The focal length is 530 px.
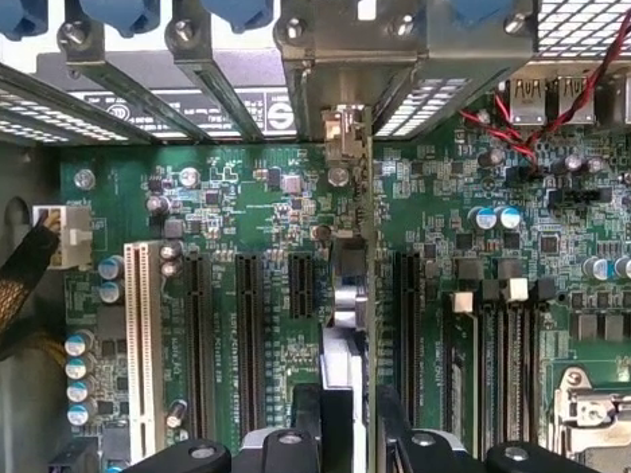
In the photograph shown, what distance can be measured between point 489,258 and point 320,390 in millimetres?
93

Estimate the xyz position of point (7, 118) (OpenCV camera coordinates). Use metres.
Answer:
(-0.086, -0.033, 0.145)

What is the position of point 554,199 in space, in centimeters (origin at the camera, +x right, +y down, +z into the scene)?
(9.2, -1.4, 20.6)

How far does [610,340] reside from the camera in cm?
20.4

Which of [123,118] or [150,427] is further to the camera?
[150,427]

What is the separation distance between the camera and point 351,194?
8.14 inches

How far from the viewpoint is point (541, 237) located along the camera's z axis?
20.7 cm

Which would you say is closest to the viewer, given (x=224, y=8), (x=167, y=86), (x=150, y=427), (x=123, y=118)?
(x=224, y=8)

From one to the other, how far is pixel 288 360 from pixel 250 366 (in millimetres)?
15

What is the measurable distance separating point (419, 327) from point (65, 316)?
13.9 cm

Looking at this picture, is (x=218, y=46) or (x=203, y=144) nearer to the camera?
(x=218, y=46)

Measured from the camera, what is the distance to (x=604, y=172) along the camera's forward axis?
0.677ft

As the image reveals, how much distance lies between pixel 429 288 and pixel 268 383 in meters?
0.074

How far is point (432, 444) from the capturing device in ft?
0.381

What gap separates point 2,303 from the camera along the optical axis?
140 millimetres

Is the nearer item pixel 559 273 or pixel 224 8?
pixel 224 8

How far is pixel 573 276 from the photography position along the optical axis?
209mm

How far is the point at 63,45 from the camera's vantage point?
0.315 ft

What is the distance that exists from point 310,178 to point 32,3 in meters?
0.128

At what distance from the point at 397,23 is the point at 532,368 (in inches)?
6.26

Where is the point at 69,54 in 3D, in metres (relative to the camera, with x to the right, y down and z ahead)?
(-0.046, -0.034, 0.098)

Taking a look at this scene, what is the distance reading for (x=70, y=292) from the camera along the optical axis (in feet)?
0.675

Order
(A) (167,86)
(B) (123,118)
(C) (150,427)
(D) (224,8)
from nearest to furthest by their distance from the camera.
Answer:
(D) (224,8), (A) (167,86), (B) (123,118), (C) (150,427)
